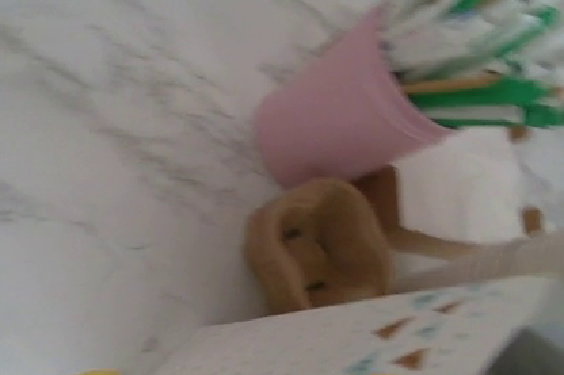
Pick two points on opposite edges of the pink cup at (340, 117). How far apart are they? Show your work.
True size ≈ 9.4 cm
Edges: (310, 64), (370, 170)
Apparent size = √((370 - 310)² + (170 - 64)²) = 122 px
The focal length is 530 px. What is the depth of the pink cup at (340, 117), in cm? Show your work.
Distance = focal length · true size / apparent size = 530 · 9.4 / 122 = 40.8 cm
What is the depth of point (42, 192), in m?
0.368
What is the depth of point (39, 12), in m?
0.397
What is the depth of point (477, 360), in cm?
16.3
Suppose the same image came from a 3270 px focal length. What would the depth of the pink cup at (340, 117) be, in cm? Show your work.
Distance = focal length · true size / apparent size = 3270 · 9.4 / 122 = 252.0 cm
